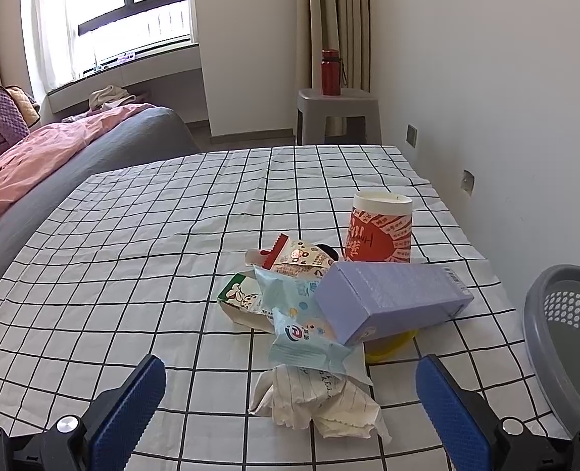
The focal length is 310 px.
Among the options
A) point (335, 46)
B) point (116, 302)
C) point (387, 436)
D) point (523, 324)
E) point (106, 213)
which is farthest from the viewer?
point (335, 46)

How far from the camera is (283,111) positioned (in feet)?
6.614

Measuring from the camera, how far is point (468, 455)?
0.056m

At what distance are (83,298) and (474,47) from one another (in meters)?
1.112

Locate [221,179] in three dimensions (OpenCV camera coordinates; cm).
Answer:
(-12.0, -10.0, 53.3)

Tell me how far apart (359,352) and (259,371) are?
87 millimetres

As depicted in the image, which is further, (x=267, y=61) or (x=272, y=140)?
(x=272, y=140)

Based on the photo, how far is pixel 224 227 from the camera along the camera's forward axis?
1.296 feet

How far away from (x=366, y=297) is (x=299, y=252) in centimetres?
11.0

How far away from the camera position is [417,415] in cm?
18.4

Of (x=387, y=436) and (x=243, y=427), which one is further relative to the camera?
(x=243, y=427)

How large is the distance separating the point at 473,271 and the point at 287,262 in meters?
0.211

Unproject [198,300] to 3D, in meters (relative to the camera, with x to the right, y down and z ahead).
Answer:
(-0.090, 0.063, 0.293)

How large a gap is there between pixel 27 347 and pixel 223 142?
2010 millimetres

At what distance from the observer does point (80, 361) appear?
231mm

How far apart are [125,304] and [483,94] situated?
0.988 metres

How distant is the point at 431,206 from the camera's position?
42.2 centimetres

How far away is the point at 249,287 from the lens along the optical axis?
271mm

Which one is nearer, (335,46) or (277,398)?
(277,398)

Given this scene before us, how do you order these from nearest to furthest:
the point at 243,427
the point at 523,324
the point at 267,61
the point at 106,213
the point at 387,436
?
the point at 387,436
the point at 243,427
the point at 523,324
the point at 106,213
the point at 267,61

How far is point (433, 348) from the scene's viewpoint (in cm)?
23.1

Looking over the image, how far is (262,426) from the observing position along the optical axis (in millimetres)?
187

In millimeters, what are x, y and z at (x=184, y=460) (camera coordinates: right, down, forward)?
(-75, 152, 163)
